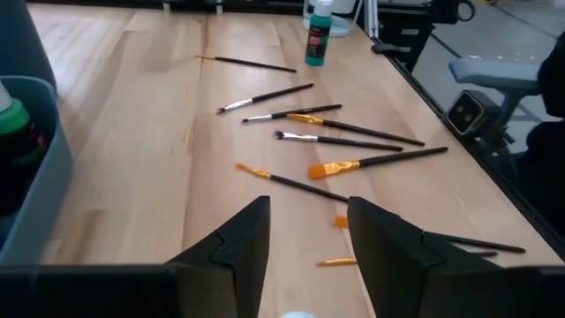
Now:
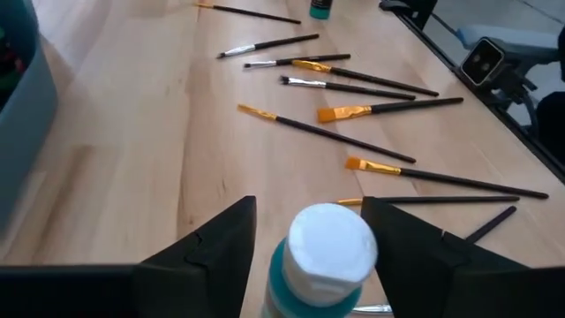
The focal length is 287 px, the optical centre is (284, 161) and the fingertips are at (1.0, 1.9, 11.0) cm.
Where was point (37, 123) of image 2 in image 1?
[55, 194]
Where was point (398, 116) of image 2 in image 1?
[386, 169]
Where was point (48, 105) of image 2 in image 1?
[64, 174]
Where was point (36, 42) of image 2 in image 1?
[57, 122]
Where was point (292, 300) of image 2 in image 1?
out of view
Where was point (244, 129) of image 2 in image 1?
[240, 189]
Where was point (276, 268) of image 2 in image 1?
out of view
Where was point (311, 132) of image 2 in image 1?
[303, 190]
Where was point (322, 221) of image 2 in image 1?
out of view
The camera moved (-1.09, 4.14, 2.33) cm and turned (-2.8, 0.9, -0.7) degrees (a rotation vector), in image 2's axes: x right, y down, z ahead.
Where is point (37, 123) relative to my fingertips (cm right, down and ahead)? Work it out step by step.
Match in image 1: (55, 194)
Lens distortion: small
With the camera's turn undone = (55, 194) rotated by (2.8, -0.9, 0.7) degrees = (48, 177)
Disparity in y = 177 - 123 = 54 px
Pixels from centre = 177 - 161 = 16 px
Depth = (focal length * move down - pixels from centre * move ahead) / disparity = (287 * 4.14 - 16 * 2.33) / 54 = (1188.18 - 37.28) / 54 = 1150.9 / 54 = 21.3 cm
Right of the camera: about -18.6 cm
Down from the camera: about -2.9 cm
From the fingertips = (right, down, depth) - fingertips = (-18.6, -2.9, 21.3) - (1.0, 1.9, 11.0) = (-19.6, -4.8, 10.3) cm
If I closed now, would that point be between the fingertips? no
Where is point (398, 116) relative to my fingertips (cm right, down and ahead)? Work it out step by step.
Match in image 1: (386, 169)
Lens distortion: small
With the camera's turn undone = (386, 169) rotated by (2.8, -0.9, 0.7) degrees = (381, 156)
Disparity in y = 156 - 116 = 40 px
Pixels from centre = 156 - 161 = -5 px
Depth = (focal length * move down - pixels from centre * move ahead) / disparity = (287 * 4.14 - (-5) * 2.33) / 40 = (1188.18 - (-11.65)) / 40 = 1199.83 / 40 = 30.0 cm
Right of the camera = (x - centre x) * depth / focal length = (398 - 284) * 30.0 / 287 = 11.9 cm
Down from the camera = (y - centre y) * depth / focal length = (116 - 161) * 30.0 / 287 = -4.7 cm
From the fingertips = (right, down, depth) - fingertips = (11.9, -4.7, 30.0) - (1.0, 1.9, 11.0) = (10.9, -6.6, 19.0) cm
If I closed now, would that point be between the fingertips? no
